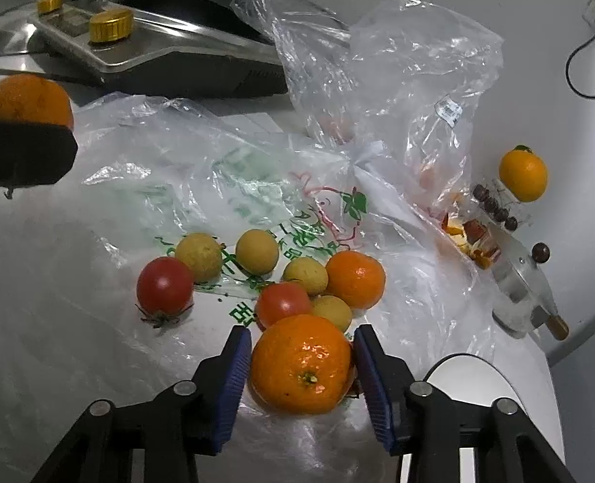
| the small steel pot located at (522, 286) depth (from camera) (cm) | 27.1 |
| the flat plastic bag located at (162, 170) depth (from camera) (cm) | 18.9 |
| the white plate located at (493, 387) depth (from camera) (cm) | 16.1 |
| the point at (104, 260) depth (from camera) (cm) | 12.6 |
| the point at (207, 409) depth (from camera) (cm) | 6.7 |
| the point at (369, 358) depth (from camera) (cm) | 9.1 |
